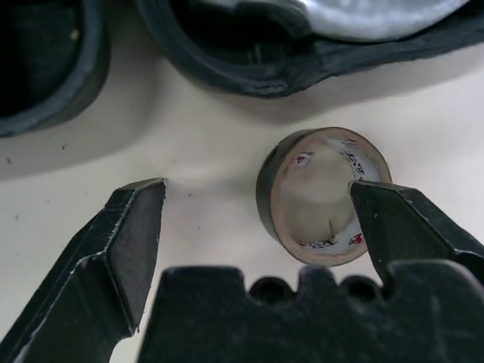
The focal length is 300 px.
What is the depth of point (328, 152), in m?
0.117
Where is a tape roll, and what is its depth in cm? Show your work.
Pixel: (323, 194)
Edges: (296, 257), (342, 128)
Size in pixels = sqrt((342 - 296)**2 + (257 - 128)**2) = 137 px
Real size ~ 5.1 cm
Depth = focal length * real size / size in pixels = 300 * 5.1 / 137 = 11.2 cm
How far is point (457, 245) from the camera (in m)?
0.063
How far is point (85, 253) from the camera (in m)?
0.060
